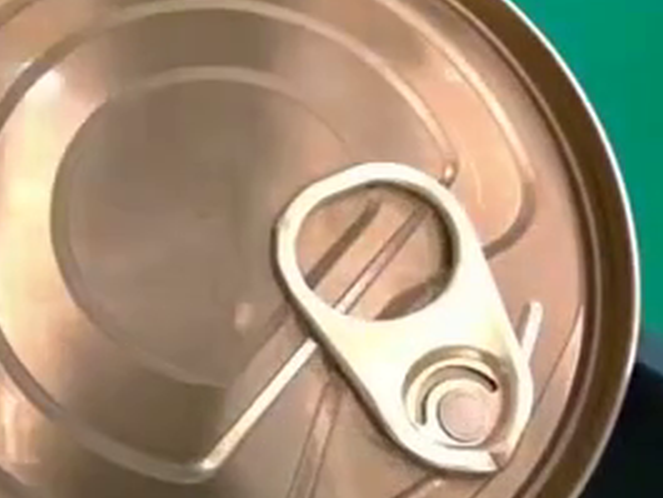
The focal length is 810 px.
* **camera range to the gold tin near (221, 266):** 3 in
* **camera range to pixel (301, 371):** 3 in
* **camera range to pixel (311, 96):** 4 in
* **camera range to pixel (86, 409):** 3 in
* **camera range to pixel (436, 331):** 3 in
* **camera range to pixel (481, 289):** 3 in
